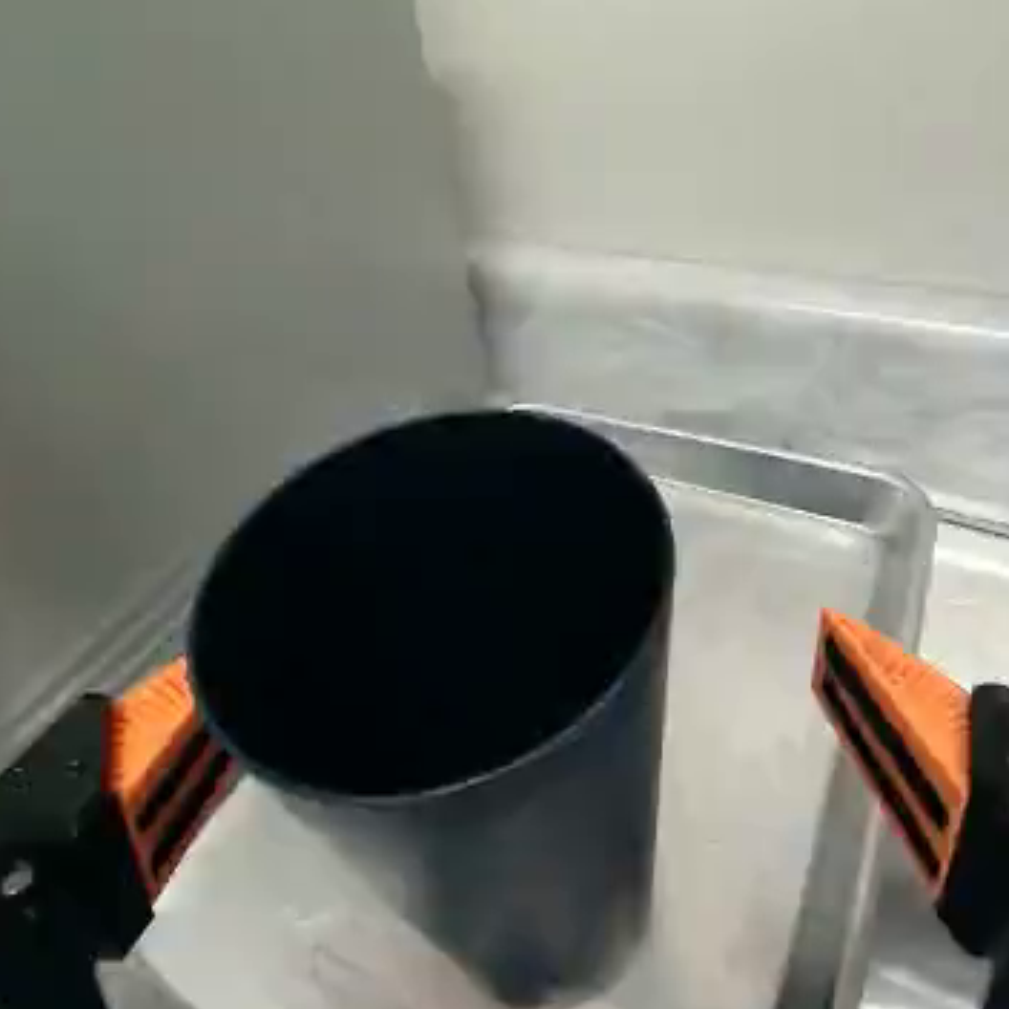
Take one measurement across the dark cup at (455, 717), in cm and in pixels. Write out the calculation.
Real span ~ 8.1 cm
Edges: (340, 843), (658, 497)
Span in pixels = sqrt((658 - 340)**2 + (843 - 497)**2) = 470 px
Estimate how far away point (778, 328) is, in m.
0.338
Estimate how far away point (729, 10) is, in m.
0.286
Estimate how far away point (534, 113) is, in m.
0.353
